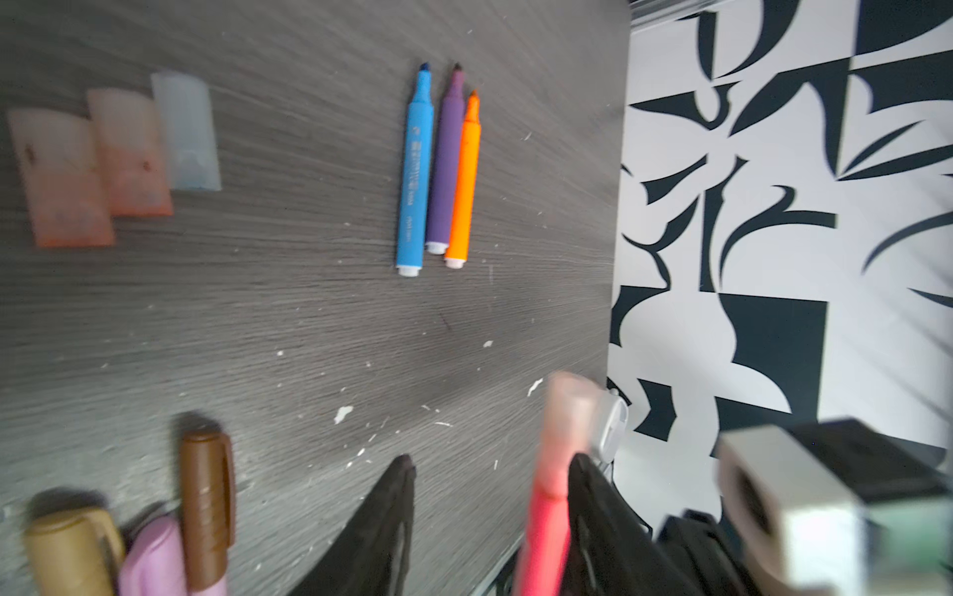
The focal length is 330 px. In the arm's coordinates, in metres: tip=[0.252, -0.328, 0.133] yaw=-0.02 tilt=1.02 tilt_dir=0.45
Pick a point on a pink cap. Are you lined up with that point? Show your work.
Pink cap: pixel (154, 558)
Going straight down, the gripper lands at: (284, 387)
Offset right in the picture ~ -0.048 m
Offset up in the picture ~ -0.041 m
Picture right, in the arm's axes = (cos(yaw), sin(yaw)) = (cos(-0.02), sin(-0.02)) = (1.000, -0.020)
Picture up, in the arm's axes = (-sin(yaw), cos(yaw)) = (0.020, 1.000)
Move = offset right * picture right + offset up * picture up = -0.048 * (1.000, -0.020) + (-0.041) * (0.020, 1.000) = (-0.049, -0.040) m
Goal = tip + move = (0.252, -0.328) + (-0.049, -0.040) = (0.203, -0.368) m
Distance to move = sqrt((-0.049)**2 + (-0.040)**2) = 0.063 m
Lined up (within 0.02 m)? 0.063 >= 0.02, so no
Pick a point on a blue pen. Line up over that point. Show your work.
Blue pen: pixel (415, 170)
Going straight down, the gripper lands at: (284, 387)
Offset right in the picture ~ 0.072 m
Offset up in the picture ~ 0.106 m
Picture right, in the arm's axes = (cos(yaw), sin(yaw)) = (cos(-0.02), sin(-0.02)) = (1.000, -0.020)
Picture up, in the arm's axes = (-sin(yaw), cos(yaw)) = (0.020, 1.000)
Move = offset right * picture right + offset up * picture up = 0.072 * (1.000, -0.020) + 0.106 * (0.020, 1.000) = (0.074, 0.105) m
Goal = tip + move = (0.252, -0.328) + (0.074, 0.105) = (0.326, -0.223) m
Distance to move = sqrt(0.074**2 + 0.105**2) = 0.128 m
Lined up already (within 0.02 m)? 0.128 >= 0.02, so no
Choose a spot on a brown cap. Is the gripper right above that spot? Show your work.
Brown cap: pixel (206, 495)
Going straight down, the gripper lands at: (284, 387)
Offset right in the picture ~ -0.033 m
Offset up in the picture ~ -0.029 m
Picture right, in the arm's axes = (cos(yaw), sin(yaw)) = (cos(-0.02), sin(-0.02)) = (1.000, -0.020)
Picture up, in the arm's axes = (-sin(yaw), cos(yaw)) = (0.020, 1.000)
Move = offset right * picture right + offset up * picture up = -0.033 * (1.000, -0.020) + (-0.029) * (0.020, 1.000) = (-0.034, -0.028) m
Goal = tip + move = (0.252, -0.328) + (-0.034, -0.028) = (0.218, -0.356) m
Distance to move = sqrt((-0.034)**2 + (-0.028)**2) = 0.044 m
Lined up (within 0.02 m)? 0.044 >= 0.02, so no
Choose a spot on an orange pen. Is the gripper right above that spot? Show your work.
Orange pen: pixel (465, 180)
Going straight down, the gripper lands at: (284, 387)
Offset right in the picture ~ 0.115 m
Offset up in the picture ~ 0.108 m
Picture right, in the arm's axes = (cos(yaw), sin(yaw)) = (cos(-0.02), sin(-0.02)) = (1.000, -0.020)
Picture up, in the arm's axes = (-sin(yaw), cos(yaw)) = (0.020, 1.000)
Move = offset right * picture right + offset up * picture up = 0.115 * (1.000, -0.020) + 0.108 * (0.020, 1.000) = (0.117, 0.106) m
Goal = tip + move = (0.252, -0.328) + (0.117, 0.106) = (0.369, -0.222) m
Distance to move = sqrt(0.117**2 + 0.106**2) = 0.158 m
Lined up (within 0.02 m)? 0.158 >= 0.02, so no
